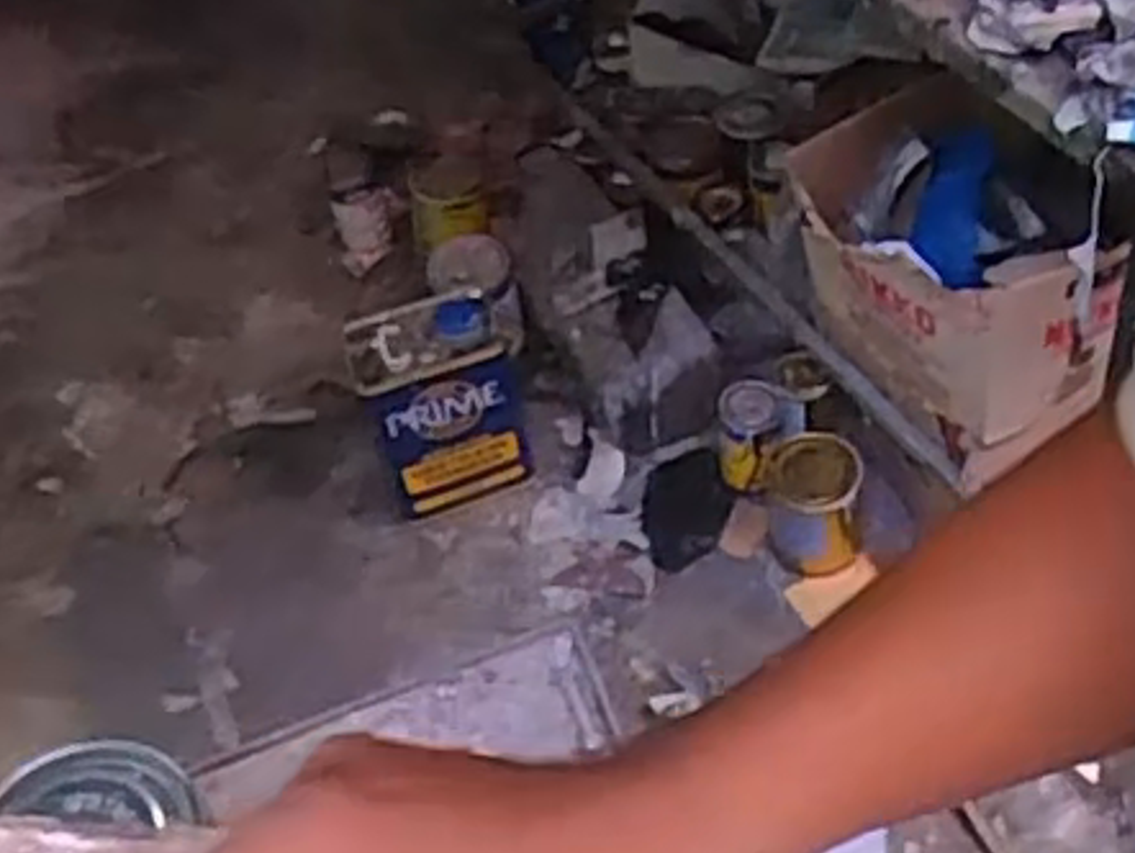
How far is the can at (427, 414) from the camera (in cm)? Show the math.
Edges: (427, 293), (494, 495)
True size ≈ 24.9 cm
Size in pixels = √((494 − 427)² + (495 − 293)²) = 213 px
Focal length ≈ 1440 px
Distance from the camera = focal length × true size / size in pixels = 1440 × 24.9 / 213 = 168.3 cm
